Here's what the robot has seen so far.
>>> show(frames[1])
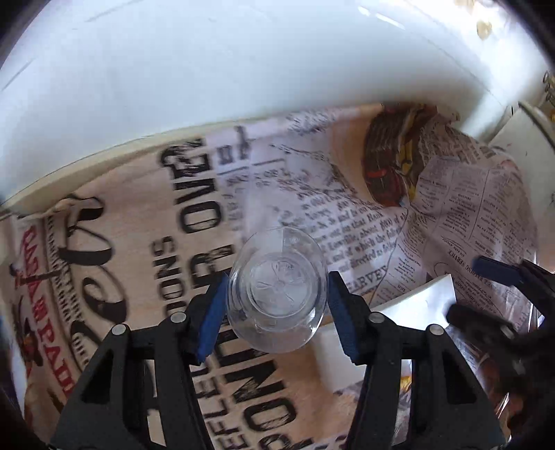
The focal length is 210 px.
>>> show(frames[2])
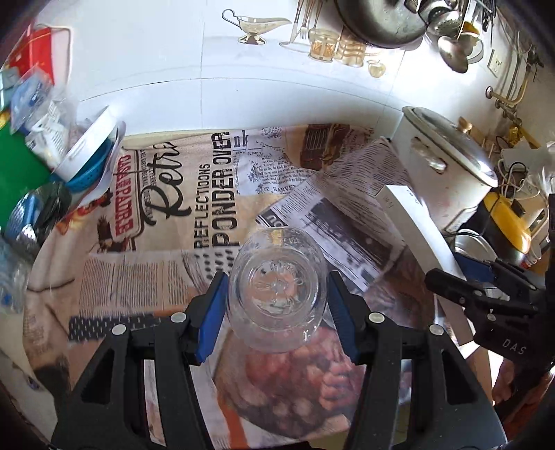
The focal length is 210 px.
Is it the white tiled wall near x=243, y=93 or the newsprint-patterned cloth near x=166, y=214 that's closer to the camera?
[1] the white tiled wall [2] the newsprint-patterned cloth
2
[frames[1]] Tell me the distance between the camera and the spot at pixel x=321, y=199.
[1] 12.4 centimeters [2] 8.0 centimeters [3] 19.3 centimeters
3
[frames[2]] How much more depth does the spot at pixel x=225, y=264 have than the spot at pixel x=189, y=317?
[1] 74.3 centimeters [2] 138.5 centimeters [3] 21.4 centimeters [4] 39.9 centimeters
3
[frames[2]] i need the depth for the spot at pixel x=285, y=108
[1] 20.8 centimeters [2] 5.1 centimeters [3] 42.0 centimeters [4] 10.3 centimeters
3
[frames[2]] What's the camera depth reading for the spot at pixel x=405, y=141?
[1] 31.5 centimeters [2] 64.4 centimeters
1
